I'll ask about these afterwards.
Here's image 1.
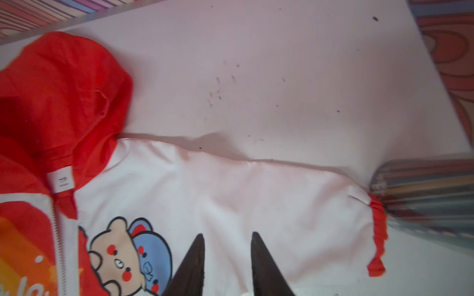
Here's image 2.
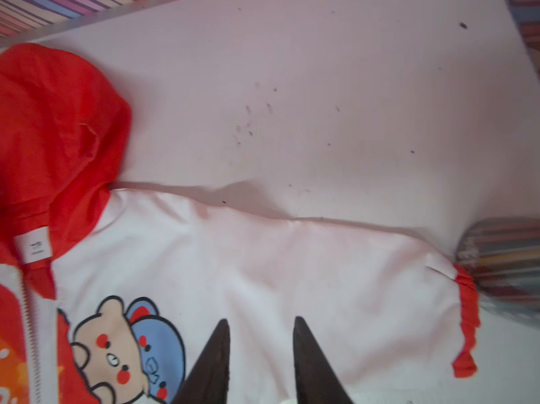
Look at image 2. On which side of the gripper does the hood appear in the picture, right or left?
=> Left
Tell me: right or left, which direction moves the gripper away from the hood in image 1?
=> Right
